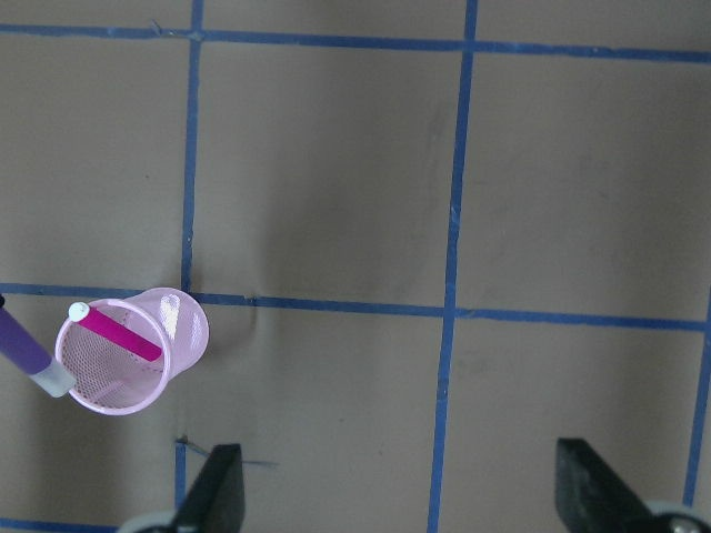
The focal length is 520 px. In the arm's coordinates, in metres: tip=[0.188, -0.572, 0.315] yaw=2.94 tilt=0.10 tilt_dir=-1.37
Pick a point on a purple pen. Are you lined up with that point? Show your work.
Purple pen: at (20, 349)
Where the gripper would land: (386, 322)
Error right in the picture: about -0.216 m
Error up in the picture: about 0.011 m, ignoring height (the point only appears below the landing spot because of the viewpoint)
Picture right, in the arm's axes = (cos(yaw), sin(yaw)) = (cos(2.94), sin(2.94)) = (-0.980, 0.200)
Picture up, in the arm's axes = (-sin(yaw), cos(yaw)) = (-0.200, -0.980)
Move = error right * picture right + error up * picture up = -0.216 * (-0.980, 0.200) + 0.011 * (-0.200, -0.980) = (0.209, -0.054) m
Goal = tip + move = (0.188, -0.572) + (0.209, -0.054) = (0.397, -0.626) m
Distance to move = sqrt(0.209^2 + (-0.054)^2) = 0.216 m
Lined up (within 0.02 m)? 0.216 >= 0.02, so no
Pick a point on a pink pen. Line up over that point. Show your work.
Pink pen: at (82, 313)
Where the gripper would land: (386, 322)
Error right in the picture: about -0.217 m
Error up in the picture: about 0.025 m
Picture right, in the arm's axes = (cos(yaw), sin(yaw)) = (cos(2.94), sin(2.94)) = (-0.980, 0.200)
Picture up, in the arm's axes = (-sin(yaw), cos(yaw)) = (-0.200, -0.980)
Move = error right * picture right + error up * picture up = -0.217 * (-0.980, 0.200) + 0.025 * (-0.200, -0.980) = (0.208, -0.068) m
Goal = tip + move = (0.188, -0.572) + (0.208, -0.068) = (0.396, -0.640) m
Distance to move = sqrt(0.208^2 + (-0.068)^2) = 0.219 m
Lined up already (within 0.02 m)? 0.219 >= 0.02, so no
